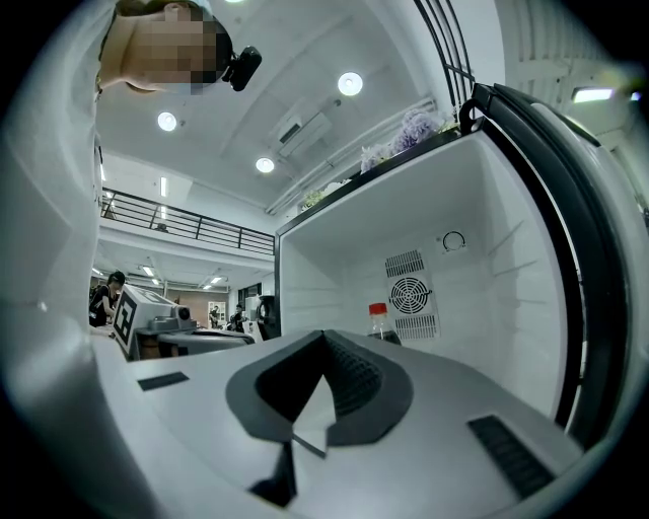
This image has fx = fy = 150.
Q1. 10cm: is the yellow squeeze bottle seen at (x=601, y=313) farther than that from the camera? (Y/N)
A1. There isn't a yellow squeeze bottle in this view.

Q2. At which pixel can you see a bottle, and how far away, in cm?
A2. (x=380, y=324), 22.3cm

